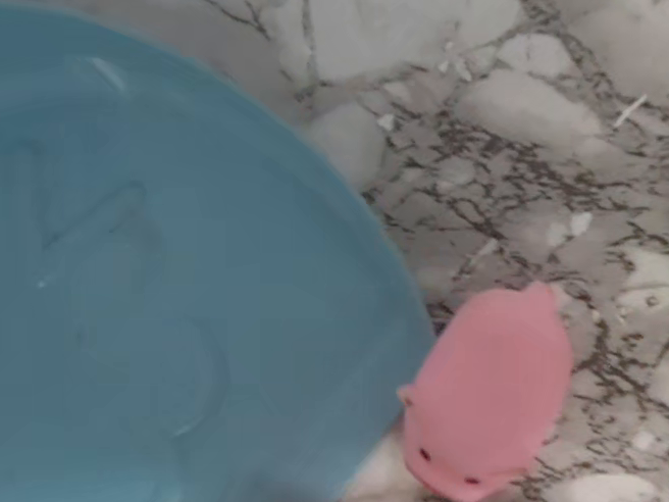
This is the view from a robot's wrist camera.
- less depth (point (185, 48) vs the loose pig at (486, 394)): the loose pig at (486, 394)
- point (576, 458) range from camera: 15.7 cm
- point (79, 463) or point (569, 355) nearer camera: point (569, 355)
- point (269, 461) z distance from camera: 17.2 cm
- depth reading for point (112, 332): 18.3 cm
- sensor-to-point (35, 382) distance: 18.5 cm
